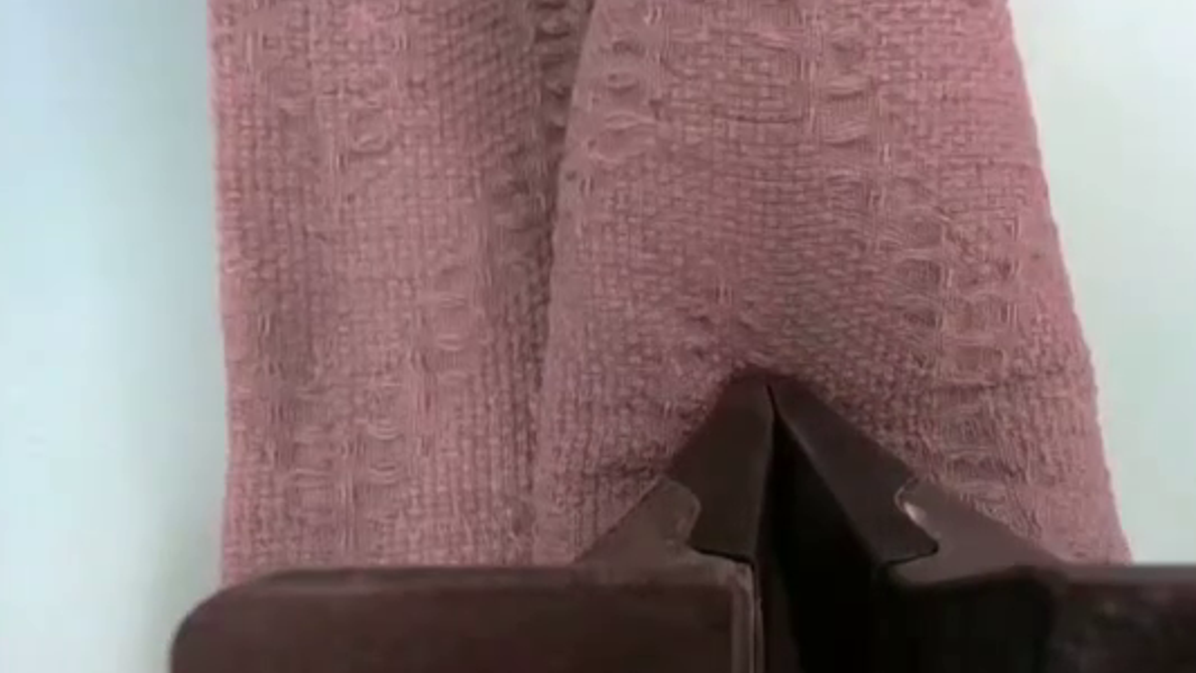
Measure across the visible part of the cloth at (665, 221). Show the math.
Actual size ≈ 13.1 cm
Edges: (220, 231), (1047, 214)
Apparent size = √((1047 - 220)² + (231 - 214)²) = 827 px
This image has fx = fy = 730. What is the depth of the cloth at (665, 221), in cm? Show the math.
Depth = focal length · actual size / apparent size = 730 · 13.1 / 827 = 11.6 cm
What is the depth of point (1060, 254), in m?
0.113
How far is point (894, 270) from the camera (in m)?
0.110
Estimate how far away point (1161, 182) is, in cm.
14.2
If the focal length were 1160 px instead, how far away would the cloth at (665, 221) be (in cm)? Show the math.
Depth = focal length · actual size / apparent size = 1160 · 13.1 / 827 = 18.4 cm
